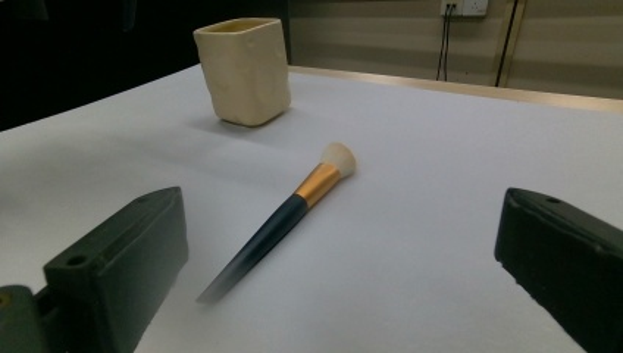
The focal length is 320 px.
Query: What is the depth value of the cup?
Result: The depth is 12.9 inches.
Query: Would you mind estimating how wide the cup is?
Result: Just about 3.7 inches.
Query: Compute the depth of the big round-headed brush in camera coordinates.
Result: Depth: 10.7 inches.
